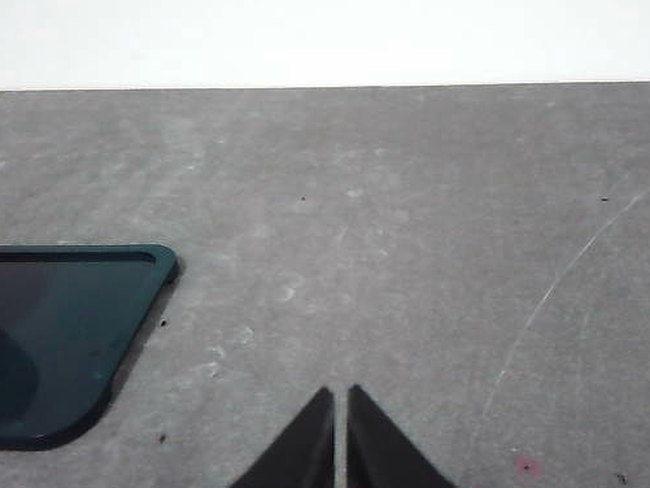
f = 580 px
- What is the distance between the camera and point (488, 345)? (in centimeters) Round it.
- Around 30 centimeters.
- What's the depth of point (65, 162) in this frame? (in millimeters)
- Around 539 millimeters.
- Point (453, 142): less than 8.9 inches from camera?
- Nope.
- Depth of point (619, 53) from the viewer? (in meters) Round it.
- Around 0.65 meters.
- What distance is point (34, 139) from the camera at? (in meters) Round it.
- Around 0.59 meters.
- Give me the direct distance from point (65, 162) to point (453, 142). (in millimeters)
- Around 353 millimeters.
